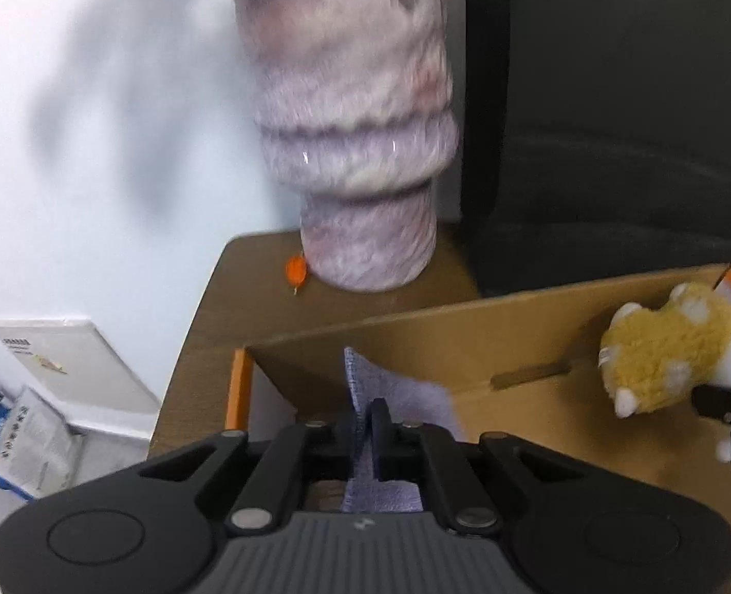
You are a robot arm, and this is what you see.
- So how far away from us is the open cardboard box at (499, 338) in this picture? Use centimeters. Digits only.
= 19.8
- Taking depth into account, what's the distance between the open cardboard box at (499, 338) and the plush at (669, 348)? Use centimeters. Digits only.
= 9.8
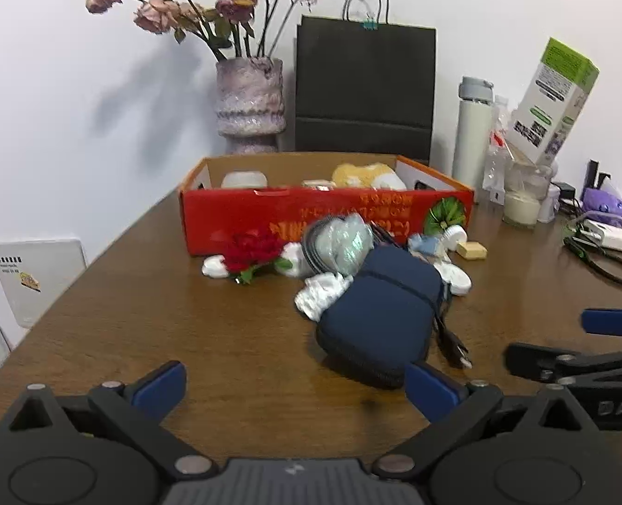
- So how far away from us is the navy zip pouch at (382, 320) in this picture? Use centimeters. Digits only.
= 20.6
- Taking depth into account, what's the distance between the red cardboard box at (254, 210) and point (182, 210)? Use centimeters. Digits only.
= 7.1
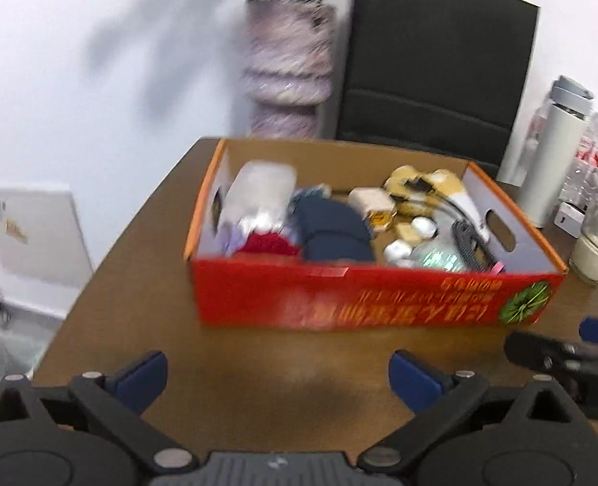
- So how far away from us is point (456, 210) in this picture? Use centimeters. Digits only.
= 36.9
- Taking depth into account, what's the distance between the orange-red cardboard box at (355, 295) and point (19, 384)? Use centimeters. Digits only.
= 21.2
